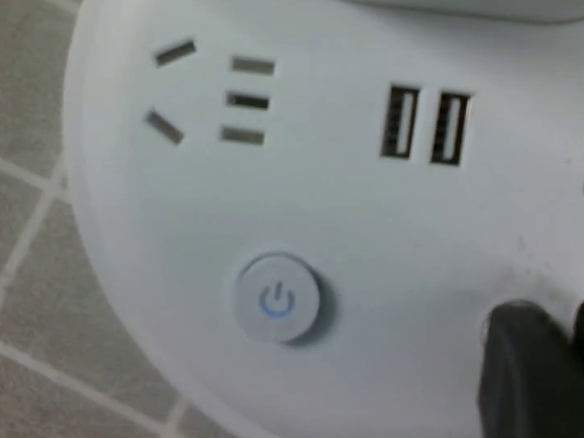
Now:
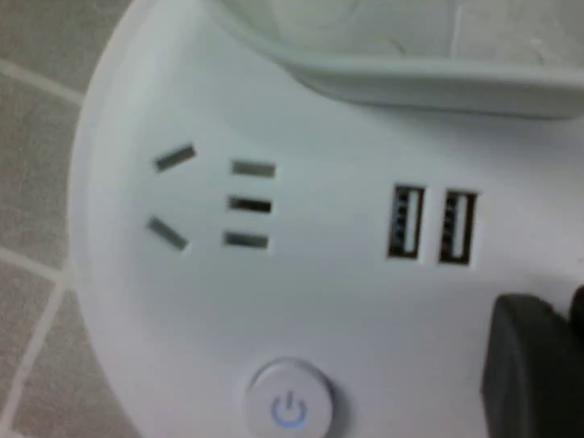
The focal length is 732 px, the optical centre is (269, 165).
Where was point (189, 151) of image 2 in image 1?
[190, 46]
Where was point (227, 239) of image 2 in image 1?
[223, 134]
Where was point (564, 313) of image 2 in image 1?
on the gripper
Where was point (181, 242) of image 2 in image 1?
[178, 136]
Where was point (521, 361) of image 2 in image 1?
on the gripper
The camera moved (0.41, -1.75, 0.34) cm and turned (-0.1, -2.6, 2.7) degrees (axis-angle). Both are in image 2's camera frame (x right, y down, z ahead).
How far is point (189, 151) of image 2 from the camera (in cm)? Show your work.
Match in image 1: (190, 46)
Lens distortion: small
With the camera's turn undone = (190, 46) rotated by (0.1, 2.6, -2.7) degrees = (218, 48)
Parallax in y = 48 − 151 = -103 px
Pixels from centre = 48 − 165 = -117 px
Depth = (focal length × move down − pixels from centre × move ahead) ÷ parallax = (732 × (-1.75) − (-117) × 0.34) ÷ (-103) = (-1281 − (-39.78)) ÷ (-103) = -1241.22 ÷ (-103) = 12.1 cm
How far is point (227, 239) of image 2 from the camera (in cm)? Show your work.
Match in image 1: (223, 134)
Lens distortion: small
With the camera's turn undone = (223, 134) rotated by (0.1, 2.6, -2.7) degrees = (255, 134)
Parallax in y = 134 − 239 = -105 px
Pixels from centre = 134 − 165 = -31 px
Depth = (focal length × move down − pixels from centre × move ahead) ÷ parallax = (732 × (-1.75) − (-31) × 0.34) ÷ (-105) = (-1281 − (-10.54)) ÷ (-105) = -1270.46 ÷ (-105) = 12.1 cm
